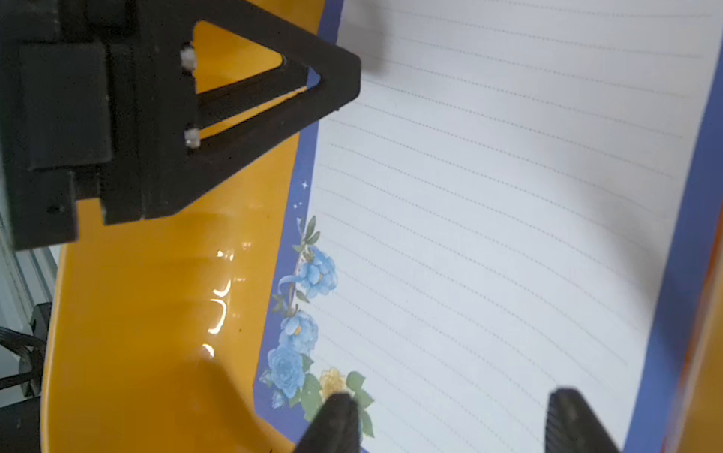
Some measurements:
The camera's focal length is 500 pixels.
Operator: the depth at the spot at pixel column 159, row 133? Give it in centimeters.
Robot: 13.3
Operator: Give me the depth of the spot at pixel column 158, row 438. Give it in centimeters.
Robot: 26.4
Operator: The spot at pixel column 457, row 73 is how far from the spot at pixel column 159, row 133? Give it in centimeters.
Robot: 9.3
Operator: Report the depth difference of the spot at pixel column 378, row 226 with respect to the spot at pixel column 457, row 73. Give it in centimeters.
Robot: 3.4
